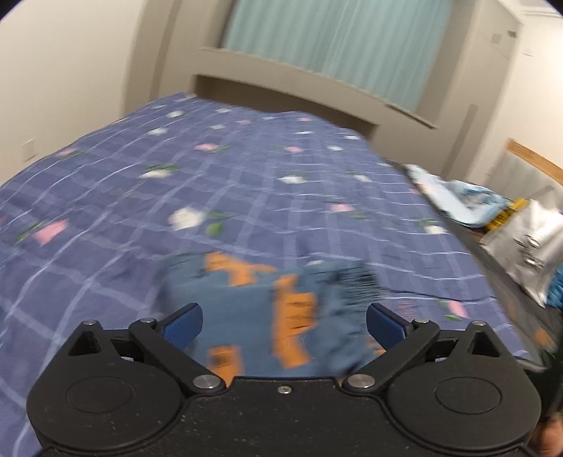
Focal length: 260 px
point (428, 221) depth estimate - 55.6 cm
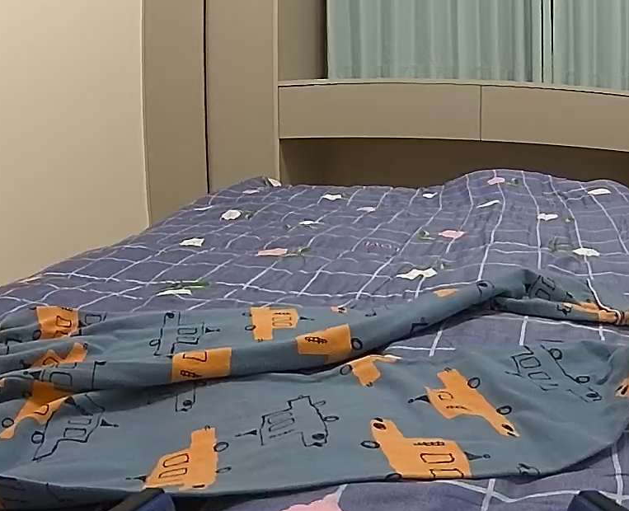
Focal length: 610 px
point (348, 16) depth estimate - 238.8 cm
